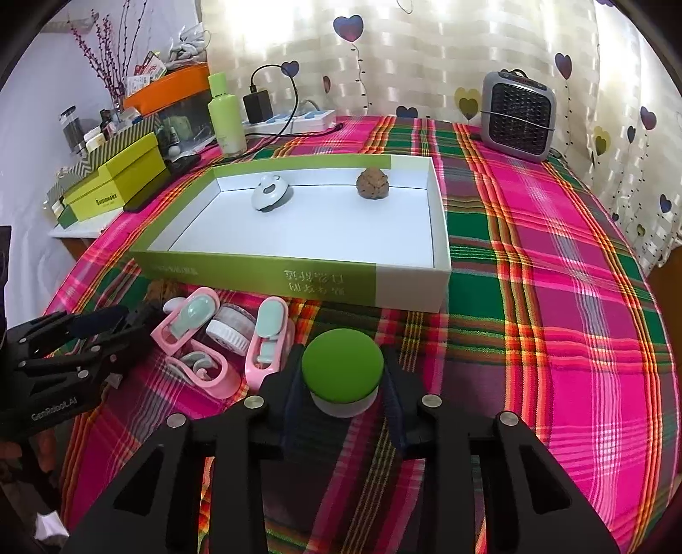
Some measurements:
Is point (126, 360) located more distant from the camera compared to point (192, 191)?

no

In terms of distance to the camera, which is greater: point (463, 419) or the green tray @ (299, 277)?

the green tray @ (299, 277)

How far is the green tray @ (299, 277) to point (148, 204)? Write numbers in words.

thirty-four centimetres

